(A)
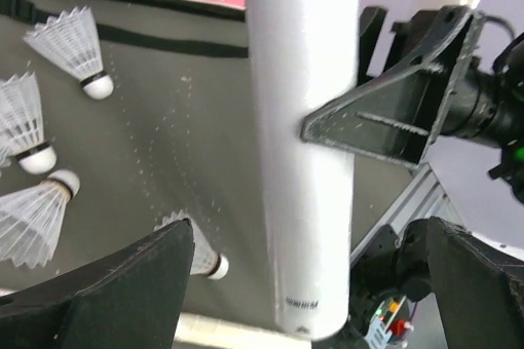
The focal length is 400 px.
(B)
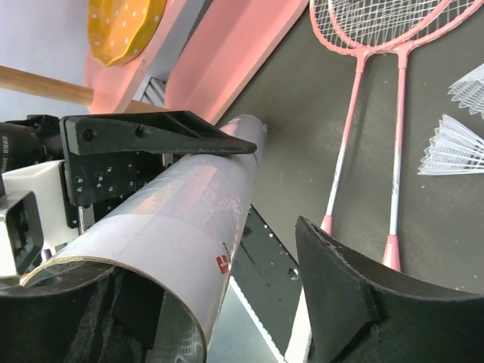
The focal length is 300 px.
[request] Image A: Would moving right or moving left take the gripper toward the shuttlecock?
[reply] left
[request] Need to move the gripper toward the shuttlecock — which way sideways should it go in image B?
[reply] right
